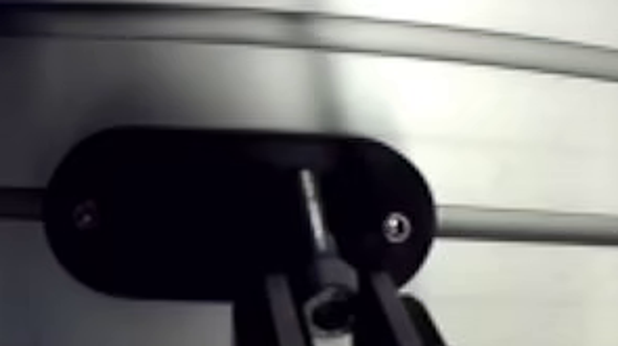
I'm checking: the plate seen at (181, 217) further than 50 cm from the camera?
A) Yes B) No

B)

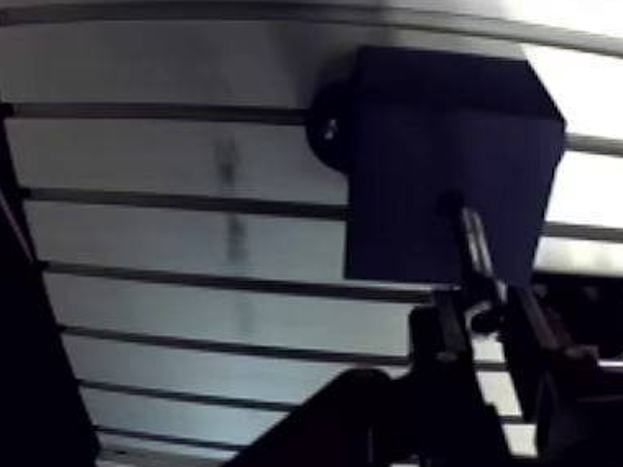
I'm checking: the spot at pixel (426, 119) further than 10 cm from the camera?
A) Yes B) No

A)

